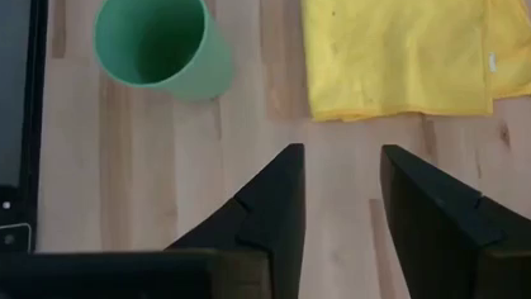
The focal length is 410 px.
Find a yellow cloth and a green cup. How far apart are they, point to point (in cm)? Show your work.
Yellow cloth: pixel (423, 41), depth ≈ 38.3 cm
Green cup: pixel (159, 42), depth ≈ 37.1 cm
Difference across the image ≈ 24.2 cm
Depth difference = 38.3 − 37.1 = 1.2 cm
Distance = √(difference across the image² + depth difference²) = √(24.2² + 1.2²) = 24.2 cm
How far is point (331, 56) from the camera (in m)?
0.39
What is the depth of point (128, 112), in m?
0.42
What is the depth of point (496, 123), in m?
0.38
